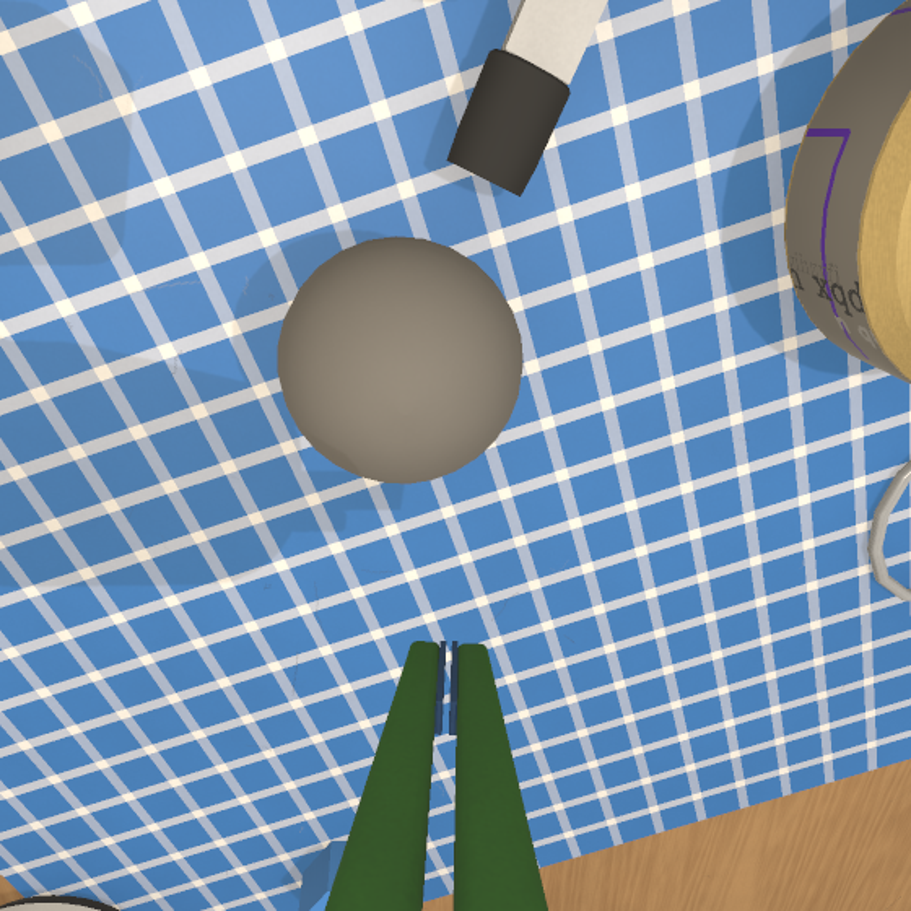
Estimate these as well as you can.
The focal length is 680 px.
1. Sighting down the gripper, is pixel column 492, row 383 within 2cm of that line? Reply YES or NO.
NO
2. Report the horizontal and vertical correction that brings the gripper in line with the plug.
Lining the jaws up with the plug requires a translation of 1.4cm right and 9.9cm up.
3. tcp to the plug along the approach axis, how far
Along where the gripper points, the separation between its tips and the plug is 2.2cm.
4. does the gripper's pointing line pass within 3cm of pixel column 169, row 570
Reply YES or NO.
NO
5. What's the planar correction from the current tool axis to the ball?
Getting the TCP in line with the ball takes 0.8cm left and 5.2cm up.
6. left shift needed to align gripper with pixel column 212, row 257? Reply YES or NO.
YES
7. Approach-axis distance from fingertips to pixel column 492, row 383, please.
The axial distance from the jaws to pixel column 492, row 383 is 0.7cm.
8. What is the depth gap between the gripper fingertips and pixel column 169, row 570, along the approach direction only?
The remaining forward travel before the fingers are even with pixel column 169, row 570 is 5.6cm.
